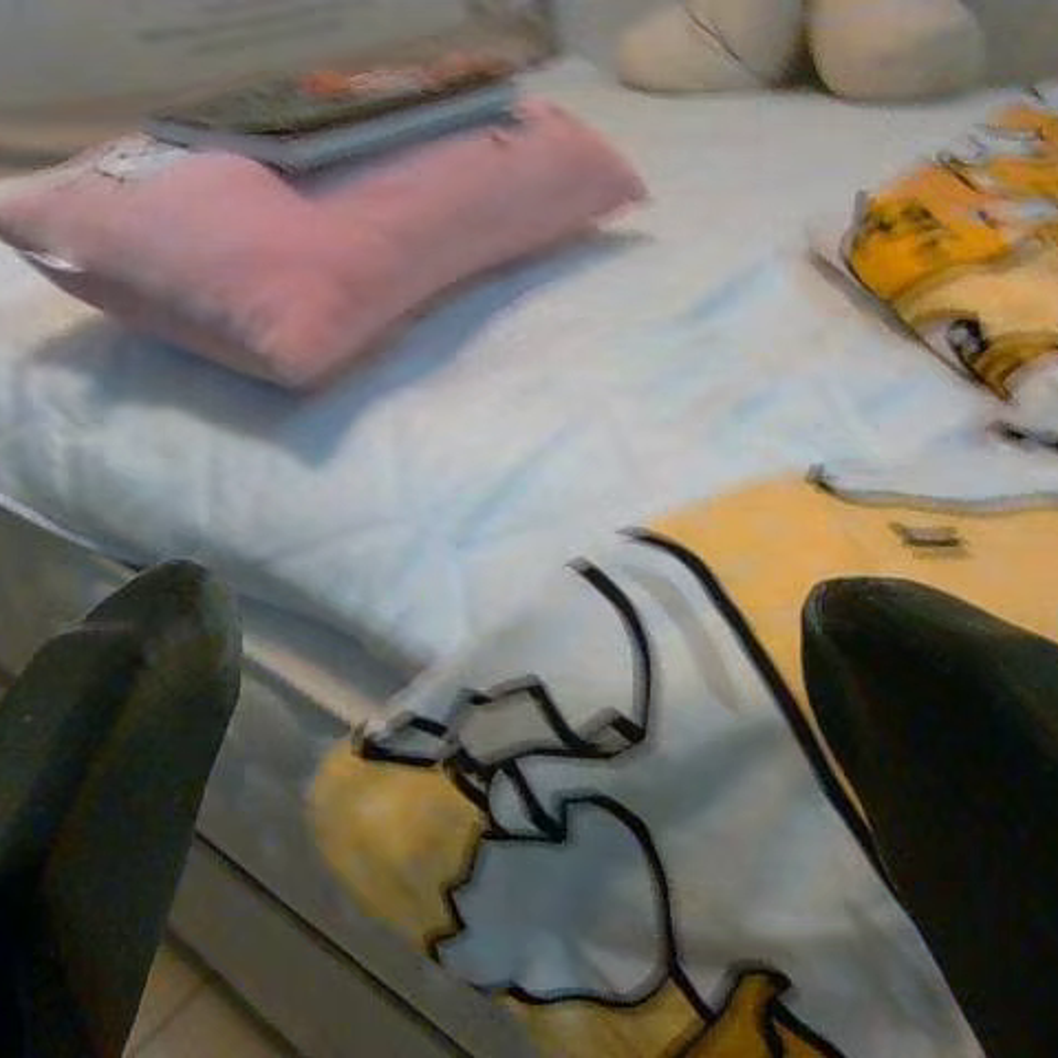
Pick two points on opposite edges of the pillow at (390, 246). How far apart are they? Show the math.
Physical span ≈ 36.0 cm
Edges: (50, 275), (583, 230)
Apparent span = √((583 - 50)² + (275 - 230)²) = 535 px
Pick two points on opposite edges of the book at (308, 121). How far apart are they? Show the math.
Physical span ≈ 20.6 cm
Edges: (183, 147), (512, 81)
Apparent span = √((512 - 183)² + (147 - 81)²) = 336 px
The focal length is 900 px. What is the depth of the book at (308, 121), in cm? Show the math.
Distance from the camera = focal length · physical span / apparent span = 900 · 20.6 / 336 = 55.2 cm
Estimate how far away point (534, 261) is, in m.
0.619
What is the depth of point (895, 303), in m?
0.509
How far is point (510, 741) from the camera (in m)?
0.292
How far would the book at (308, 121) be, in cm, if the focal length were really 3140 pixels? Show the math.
Distance from the camera = focal length · physical span / apparent span = 3140 · 20.6 / 336 = 192.5 cm
